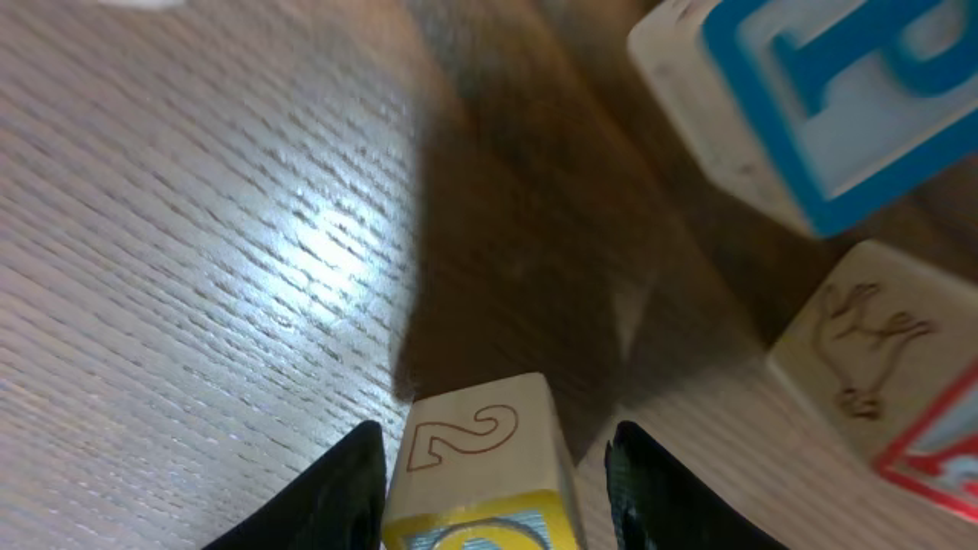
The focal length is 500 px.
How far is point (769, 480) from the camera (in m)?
0.11
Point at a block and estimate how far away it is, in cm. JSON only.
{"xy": [874, 353], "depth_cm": 7.6}
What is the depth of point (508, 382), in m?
0.10
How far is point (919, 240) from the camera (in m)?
0.09
